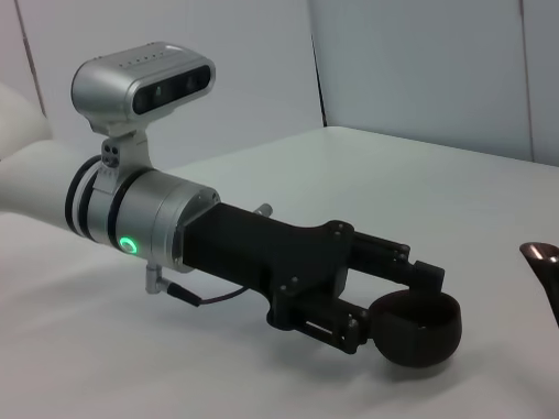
**Question:** Across, is the teacup bigger than 10 cm?
**Answer:** no

**Question:** i need the depth for the teacup
Tell me briefly.
**Answer:** 35.0 cm from the camera.

